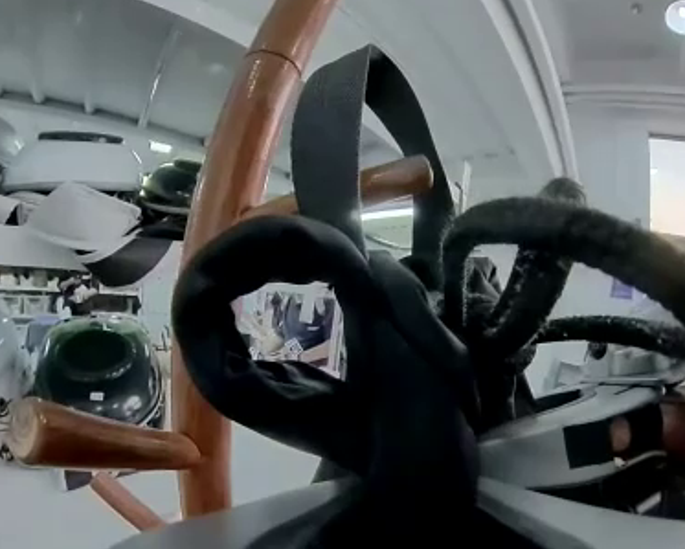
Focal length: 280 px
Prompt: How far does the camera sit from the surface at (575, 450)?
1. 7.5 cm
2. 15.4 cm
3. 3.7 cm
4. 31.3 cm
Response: 1

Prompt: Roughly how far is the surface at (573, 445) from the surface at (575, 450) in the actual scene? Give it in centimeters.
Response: 0.4 cm.

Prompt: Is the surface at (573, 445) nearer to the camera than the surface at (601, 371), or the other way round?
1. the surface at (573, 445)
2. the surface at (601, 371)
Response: 1

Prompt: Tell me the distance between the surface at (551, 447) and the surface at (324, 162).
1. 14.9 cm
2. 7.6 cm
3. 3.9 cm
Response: 1

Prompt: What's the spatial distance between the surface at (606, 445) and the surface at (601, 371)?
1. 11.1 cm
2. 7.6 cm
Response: 2

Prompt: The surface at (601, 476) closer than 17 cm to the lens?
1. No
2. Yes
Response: 2

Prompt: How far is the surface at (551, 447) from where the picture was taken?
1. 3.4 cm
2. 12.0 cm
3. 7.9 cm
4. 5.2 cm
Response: 3

